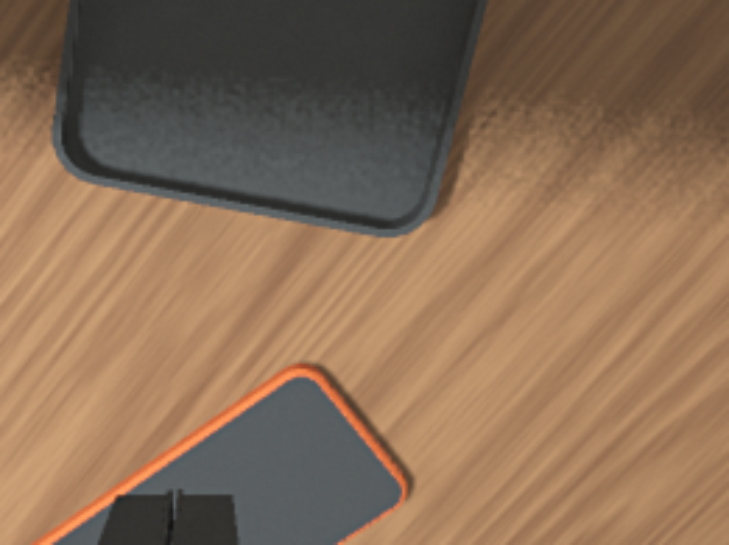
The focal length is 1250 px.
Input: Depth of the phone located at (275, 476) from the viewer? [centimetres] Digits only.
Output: 45.5
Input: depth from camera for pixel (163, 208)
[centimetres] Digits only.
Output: 42.6
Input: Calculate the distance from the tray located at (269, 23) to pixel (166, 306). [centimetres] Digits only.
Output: 10.5
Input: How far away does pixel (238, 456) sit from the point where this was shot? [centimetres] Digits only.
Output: 45.1
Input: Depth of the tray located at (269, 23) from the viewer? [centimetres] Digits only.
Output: 40.6
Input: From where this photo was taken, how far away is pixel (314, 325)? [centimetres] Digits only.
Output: 44.6
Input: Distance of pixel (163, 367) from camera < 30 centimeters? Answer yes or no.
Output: no
